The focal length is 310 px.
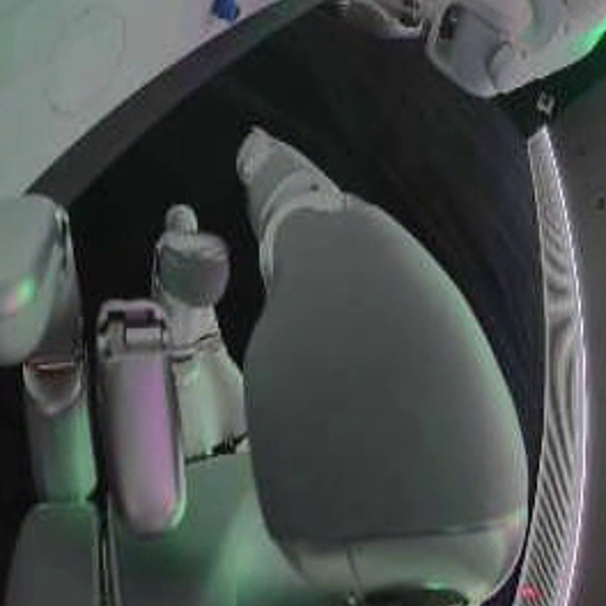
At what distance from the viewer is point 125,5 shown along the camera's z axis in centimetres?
13.2

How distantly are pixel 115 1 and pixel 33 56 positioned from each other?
2.28 inches

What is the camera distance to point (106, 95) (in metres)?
0.17

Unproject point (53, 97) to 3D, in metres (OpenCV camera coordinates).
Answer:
(-0.146, -0.097, 0.128)

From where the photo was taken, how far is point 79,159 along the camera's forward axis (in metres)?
0.20

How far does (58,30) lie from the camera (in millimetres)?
101

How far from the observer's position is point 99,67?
0.492 feet

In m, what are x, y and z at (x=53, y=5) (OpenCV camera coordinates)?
(-0.117, -0.114, 0.088)

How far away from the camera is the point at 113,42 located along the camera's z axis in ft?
0.48

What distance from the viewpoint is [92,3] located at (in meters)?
0.11

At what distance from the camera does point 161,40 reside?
0.19m

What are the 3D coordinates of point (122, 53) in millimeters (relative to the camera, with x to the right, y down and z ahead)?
(-122, -138, 161)

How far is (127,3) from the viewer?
0.435ft
